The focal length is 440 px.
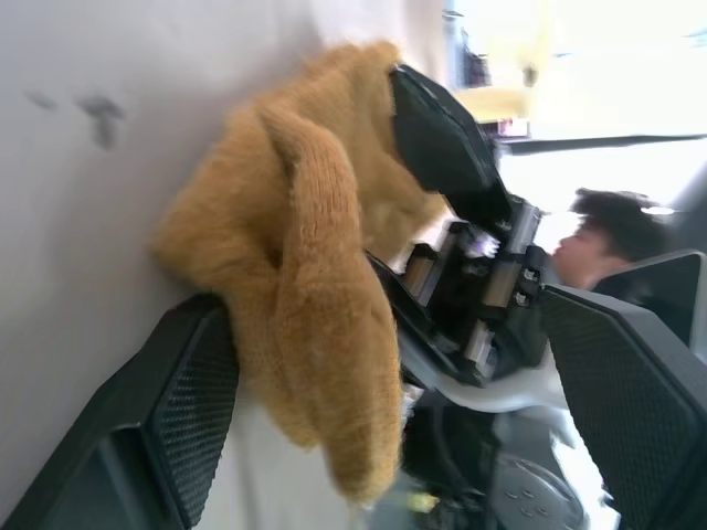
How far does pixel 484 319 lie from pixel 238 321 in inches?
3.54

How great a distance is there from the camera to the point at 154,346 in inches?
2.78

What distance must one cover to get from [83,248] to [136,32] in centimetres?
4.5

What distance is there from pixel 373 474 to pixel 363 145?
99mm

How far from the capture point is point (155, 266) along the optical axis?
8.2 centimetres

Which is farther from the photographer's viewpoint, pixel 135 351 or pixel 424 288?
pixel 424 288

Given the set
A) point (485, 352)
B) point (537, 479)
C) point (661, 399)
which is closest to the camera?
point (661, 399)

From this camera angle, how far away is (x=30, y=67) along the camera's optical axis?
66 mm

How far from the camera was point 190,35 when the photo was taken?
0.097m

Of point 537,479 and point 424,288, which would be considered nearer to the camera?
point 424,288

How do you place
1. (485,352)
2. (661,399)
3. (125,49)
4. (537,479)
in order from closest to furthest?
1. (661,399)
2. (125,49)
3. (485,352)
4. (537,479)

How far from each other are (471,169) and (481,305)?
0.152 ft

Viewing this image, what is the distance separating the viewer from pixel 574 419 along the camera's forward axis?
0.086 meters

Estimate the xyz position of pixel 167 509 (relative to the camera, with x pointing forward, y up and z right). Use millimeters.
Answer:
(64, -36, -28)

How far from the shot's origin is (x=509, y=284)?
5.81 inches

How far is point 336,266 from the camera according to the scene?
0.246 ft

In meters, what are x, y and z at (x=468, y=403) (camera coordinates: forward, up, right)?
(0.158, -0.049, 0.041)

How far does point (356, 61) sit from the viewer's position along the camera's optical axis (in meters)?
0.132

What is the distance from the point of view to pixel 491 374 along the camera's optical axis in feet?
0.502

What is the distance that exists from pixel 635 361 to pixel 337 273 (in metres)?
0.049

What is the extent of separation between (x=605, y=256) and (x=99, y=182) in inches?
38.41

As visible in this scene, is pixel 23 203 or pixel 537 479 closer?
pixel 23 203

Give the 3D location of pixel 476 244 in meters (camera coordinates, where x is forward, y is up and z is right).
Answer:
(0.170, 0.009, 0.047)
